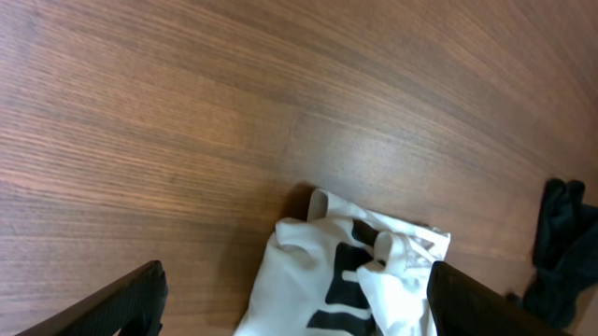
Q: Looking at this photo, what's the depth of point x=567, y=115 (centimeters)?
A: I'd say 43.9 centimeters.
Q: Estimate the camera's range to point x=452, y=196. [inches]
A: I'd say 14.3 inches.
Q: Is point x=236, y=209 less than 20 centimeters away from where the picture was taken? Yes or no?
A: No.
